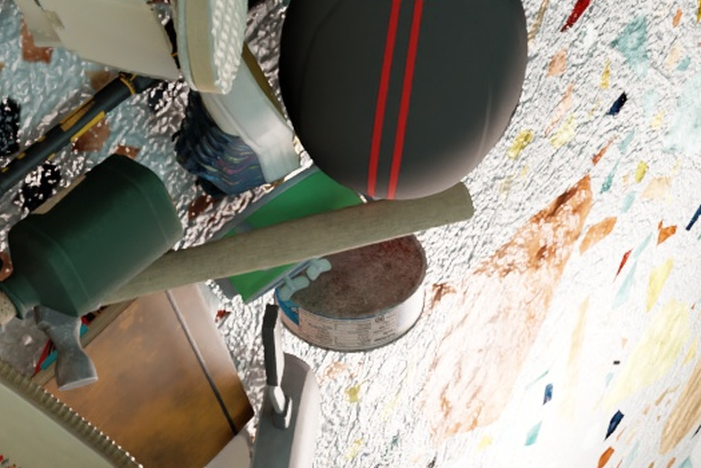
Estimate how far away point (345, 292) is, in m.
1.012
